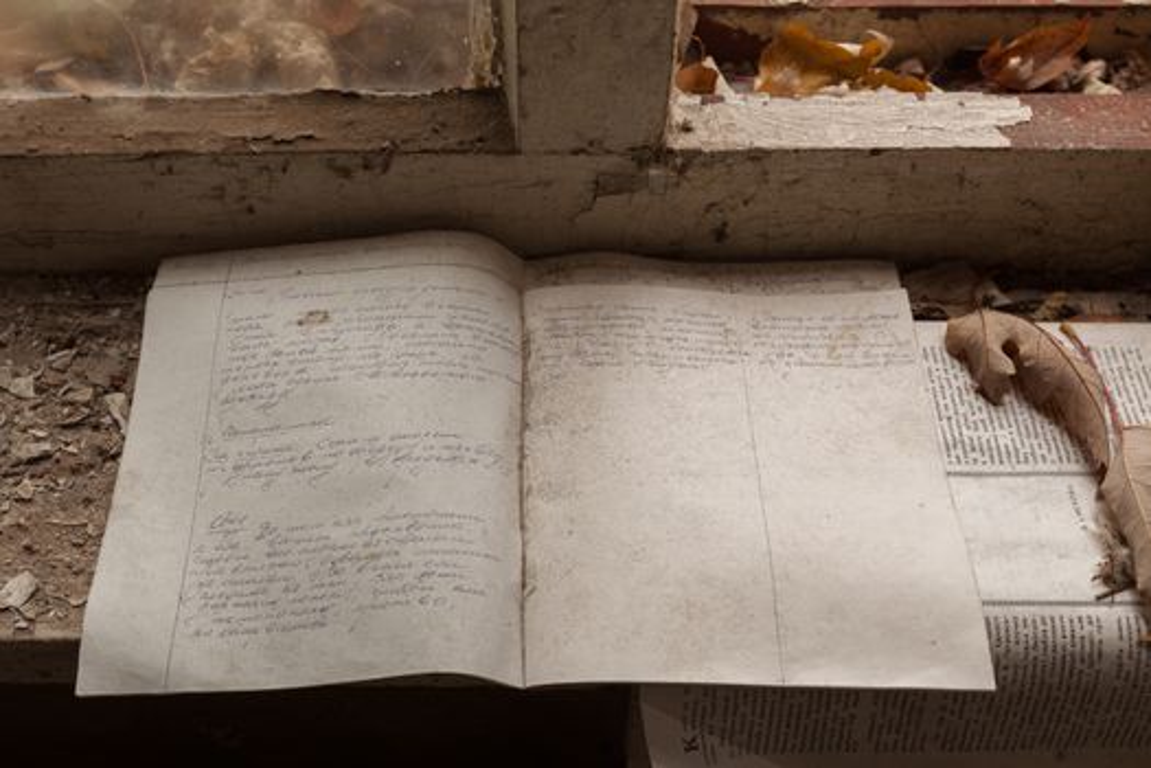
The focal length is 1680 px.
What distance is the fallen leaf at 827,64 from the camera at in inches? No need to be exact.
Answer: 30 inches
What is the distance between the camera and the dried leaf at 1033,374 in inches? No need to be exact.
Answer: 27 inches
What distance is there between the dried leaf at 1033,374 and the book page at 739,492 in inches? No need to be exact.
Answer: 5 inches
